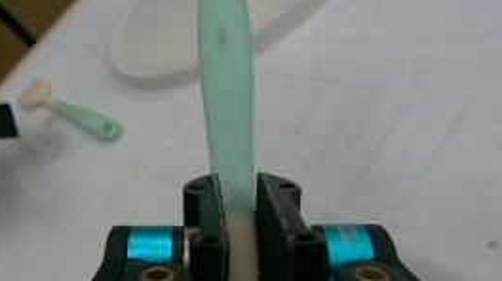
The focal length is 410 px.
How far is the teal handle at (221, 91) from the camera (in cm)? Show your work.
Real span ≈ 1.5 cm
Edges: (203, 92), (252, 91)
Span in the image = sqrt((252 - 203)^2 + (92 - 91)^2) = 49 px
Distance = focal length * real span / span in the image = 410 * 1.5 / 49 = 12.6 cm
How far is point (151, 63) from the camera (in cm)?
27.5
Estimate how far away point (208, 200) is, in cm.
9.3
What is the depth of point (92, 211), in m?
0.237
